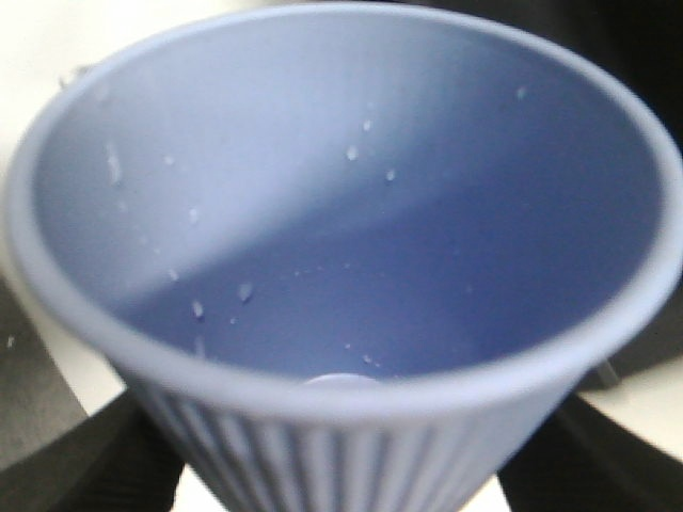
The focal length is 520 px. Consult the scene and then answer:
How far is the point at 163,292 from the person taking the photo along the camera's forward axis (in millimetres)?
107

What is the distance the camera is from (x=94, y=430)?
0.084 metres

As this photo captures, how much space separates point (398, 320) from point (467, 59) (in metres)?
0.074

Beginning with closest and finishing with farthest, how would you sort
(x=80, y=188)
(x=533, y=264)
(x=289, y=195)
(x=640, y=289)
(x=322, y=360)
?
(x=640, y=289)
(x=80, y=188)
(x=533, y=264)
(x=289, y=195)
(x=322, y=360)

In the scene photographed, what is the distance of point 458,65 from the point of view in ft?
0.340

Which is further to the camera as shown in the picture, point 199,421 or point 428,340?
point 428,340

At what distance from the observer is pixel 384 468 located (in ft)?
0.197

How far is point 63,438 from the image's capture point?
0.265 ft

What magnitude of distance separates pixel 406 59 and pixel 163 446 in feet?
0.294

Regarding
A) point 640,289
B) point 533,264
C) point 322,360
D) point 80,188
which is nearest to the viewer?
point 640,289

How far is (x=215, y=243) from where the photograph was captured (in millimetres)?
118

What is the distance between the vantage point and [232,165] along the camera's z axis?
0.112m

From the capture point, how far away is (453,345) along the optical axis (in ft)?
0.445

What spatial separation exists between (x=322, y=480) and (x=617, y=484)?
42mm

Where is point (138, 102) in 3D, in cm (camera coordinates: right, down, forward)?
(-3.6, -2.5, 9.1)

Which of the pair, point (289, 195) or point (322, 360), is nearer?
point (289, 195)

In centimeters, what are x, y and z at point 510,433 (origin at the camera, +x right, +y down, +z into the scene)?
(2.1, 2.4, 6.8)

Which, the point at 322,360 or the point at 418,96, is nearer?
the point at 418,96

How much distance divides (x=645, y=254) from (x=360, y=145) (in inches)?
2.74

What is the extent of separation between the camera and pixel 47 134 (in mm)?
74

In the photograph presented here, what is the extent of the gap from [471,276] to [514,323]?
0.055ft

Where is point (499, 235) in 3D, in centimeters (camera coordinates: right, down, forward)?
(3.3, -0.2, 11.2)

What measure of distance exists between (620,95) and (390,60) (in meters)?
0.045
